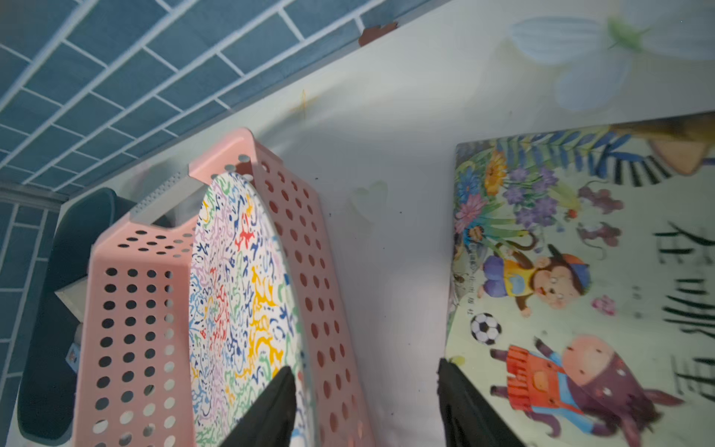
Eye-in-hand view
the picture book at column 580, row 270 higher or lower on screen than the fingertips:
higher
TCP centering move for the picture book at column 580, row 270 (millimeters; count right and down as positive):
+123, -6
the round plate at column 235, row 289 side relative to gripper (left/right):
left
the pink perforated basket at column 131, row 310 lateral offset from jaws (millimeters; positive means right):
-226
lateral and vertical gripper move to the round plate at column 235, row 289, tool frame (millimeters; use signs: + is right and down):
-87, +22
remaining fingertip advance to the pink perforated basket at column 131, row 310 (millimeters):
122
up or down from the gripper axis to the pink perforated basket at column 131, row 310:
down
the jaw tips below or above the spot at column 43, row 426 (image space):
above
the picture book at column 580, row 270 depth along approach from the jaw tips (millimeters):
57
